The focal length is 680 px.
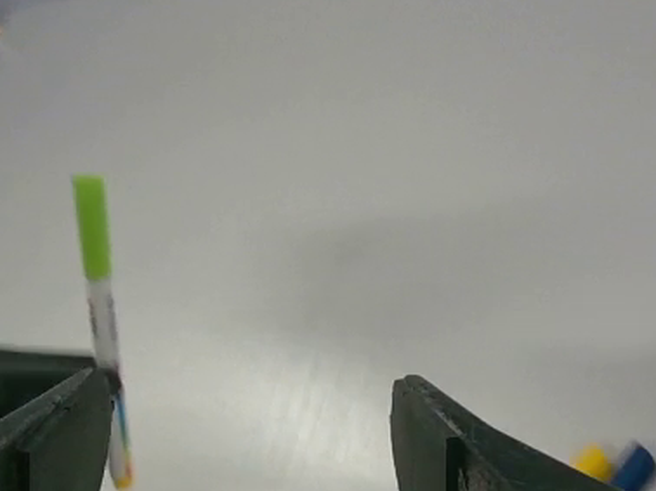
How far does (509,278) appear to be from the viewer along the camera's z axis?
385 mm

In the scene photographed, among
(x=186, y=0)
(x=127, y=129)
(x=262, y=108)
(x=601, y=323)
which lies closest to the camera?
(x=601, y=323)

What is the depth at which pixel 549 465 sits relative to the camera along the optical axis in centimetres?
9.2

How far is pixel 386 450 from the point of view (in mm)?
355

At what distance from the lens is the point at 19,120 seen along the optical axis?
26.39 inches

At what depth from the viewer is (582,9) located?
1.555 feet

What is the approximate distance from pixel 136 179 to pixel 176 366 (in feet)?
0.611

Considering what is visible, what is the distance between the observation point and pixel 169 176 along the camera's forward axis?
540 mm

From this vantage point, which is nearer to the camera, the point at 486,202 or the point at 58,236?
the point at 486,202

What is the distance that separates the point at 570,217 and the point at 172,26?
1.409 ft

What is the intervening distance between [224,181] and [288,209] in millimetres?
68

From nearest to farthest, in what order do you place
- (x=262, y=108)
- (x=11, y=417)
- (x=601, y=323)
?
(x=11, y=417) → (x=601, y=323) → (x=262, y=108)

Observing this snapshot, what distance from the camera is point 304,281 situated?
0.434 meters

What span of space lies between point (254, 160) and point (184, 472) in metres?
0.234

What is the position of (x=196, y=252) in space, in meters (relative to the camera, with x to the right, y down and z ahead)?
(-0.094, 0.005, 0.482)

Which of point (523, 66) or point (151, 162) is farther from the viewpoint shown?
point (151, 162)

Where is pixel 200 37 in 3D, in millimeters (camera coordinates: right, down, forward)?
(-116, -187, 627)

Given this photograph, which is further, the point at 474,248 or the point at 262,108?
the point at 262,108

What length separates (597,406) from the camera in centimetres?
33.0

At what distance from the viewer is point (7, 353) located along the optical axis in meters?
0.252

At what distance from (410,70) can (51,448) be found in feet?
1.440

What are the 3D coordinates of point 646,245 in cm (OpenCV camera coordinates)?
(16.5, 0.1, 36.7)

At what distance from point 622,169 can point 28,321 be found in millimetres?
423
